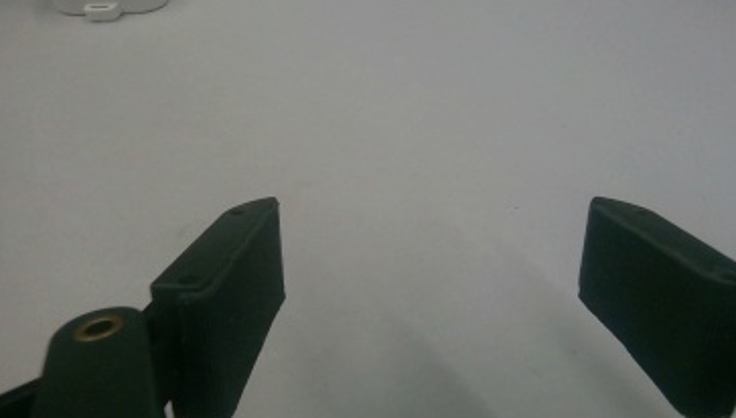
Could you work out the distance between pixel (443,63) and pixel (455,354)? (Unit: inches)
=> Around 7.0 inches.
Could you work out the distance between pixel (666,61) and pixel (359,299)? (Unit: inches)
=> Around 10.0 inches.
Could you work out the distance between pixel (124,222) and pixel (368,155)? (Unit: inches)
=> Around 4.0 inches.
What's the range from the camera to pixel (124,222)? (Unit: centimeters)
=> Around 17.0 centimeters.
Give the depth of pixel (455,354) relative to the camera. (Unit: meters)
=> Around 0.135 meters.
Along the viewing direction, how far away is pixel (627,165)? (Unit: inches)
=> Around 7.8 inches.
